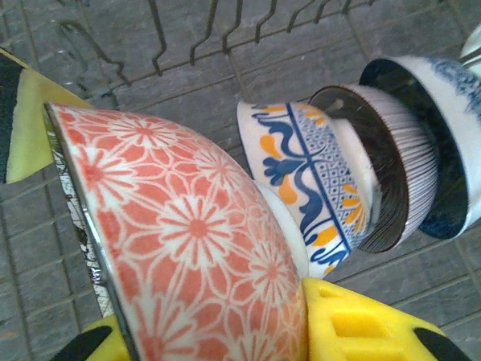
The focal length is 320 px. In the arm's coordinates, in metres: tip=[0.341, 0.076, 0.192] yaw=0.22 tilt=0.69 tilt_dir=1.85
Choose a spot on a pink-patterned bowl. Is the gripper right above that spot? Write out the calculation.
Pink-patterned bowl: at (194, 252)
Spot straight below the gripper: (261, 293)
Gap right in the picture ≈ -0.010 m
Gap up in the picture ≈ 0.012 m
Picture right, in the arm's axes = (cos(yaw), sin(yaw)) = (cos(0.22), sin(0.22)) = (0.976, 0.218)
Picture up, in the arm's axes = (-sin(yaw), cos(yaw)) = (-0.218, 0.976)
Move = gap right · picture right + gap up · picture up = -0.010 · (0.976, 0.218) + 0.012 · (-0.218, 0.976) = (-0.012, 0.010) m
New position = tip + move = (0.341, 0.076) + (-0.012, 0.010) = (0.329, 0.086) m
Length of the move = √((-0.012)² + 0.010²) = 0.016 m
Lined up (within 0.02 m)? 0.016 < 0.02, so yes
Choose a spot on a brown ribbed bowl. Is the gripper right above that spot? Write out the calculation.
Brown ribbed bowl: at (397, 143)
Spot straight below the gripper: (261, 293)
Gap right in the picture ≈ 0.066 m
Gap up in the picture ≈ 0.065 m
Picture right, in the arm's axes = (cos(yaw), sin(yaw)) = (cos(0.22), sin(0.22)) = (0.976, 0.218)
Picture up, in the arm's axes = (-sin(yaw), cos(yaw)) = (-0.218, 0.976)
Move = gap right · picture right + gap up · picture up = 0.066 · (0.976, 0.218) + 0.065 · (-0.218, 0.976) = (0.050, 0.078) m
New position = tip + move = (0.341, 0.076) + (0.050, 0.078) = (0.391, 0.154) m
Length of the move = √(0.050² + 0.078²) = 0.093 m
Lined up (within 0.02 m)? 0.093 ≥ 0.02, so no
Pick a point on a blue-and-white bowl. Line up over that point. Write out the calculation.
Blue-and-white bowl: at (467, 121)
Spot straight below the gripper: (261, 293)
Gap right in the picture ≈ 0.094 m
Gap up in the picture ≈ 0.071 m
Picture right, in the arm's axes = (cos(yaw), sin(yaw)) = (cos(0.22), sin(0.22)) = (0.976, 0.218)
Picture up, in the arm's axes = (-sin(yaw), cos(yaw)) = (-0.218, 0.976)
Move = gap right · picture right + gap up · picture up = 0.094 · (0.976, 0.218) + 0.071 · (-0.218, 0.976) = (0.076, 0.090) m
New position = tip + move = (0.341, 0.076) + (0.076, 0.090) = (0.417, 0.166) m
Length of the move = √(0.076² + 0.090²) = 0.118 m
Lined up before moving (within 0.02 m)? 0.118 ≥ 0.02, so no
